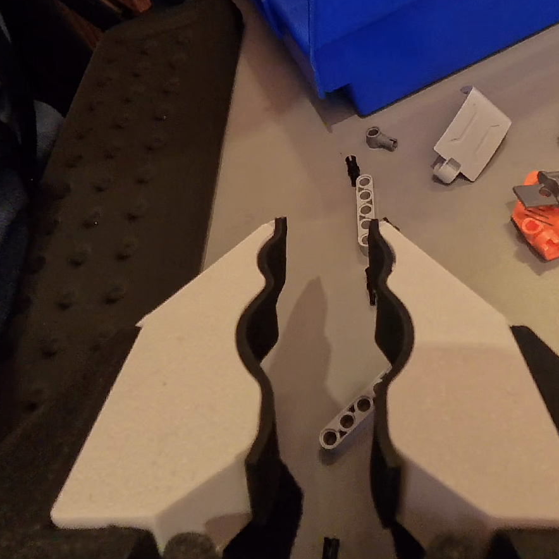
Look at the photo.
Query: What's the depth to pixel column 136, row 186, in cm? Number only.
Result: 25.1
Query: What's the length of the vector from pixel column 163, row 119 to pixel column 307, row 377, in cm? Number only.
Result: 16.6
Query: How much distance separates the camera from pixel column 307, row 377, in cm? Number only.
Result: 19.6
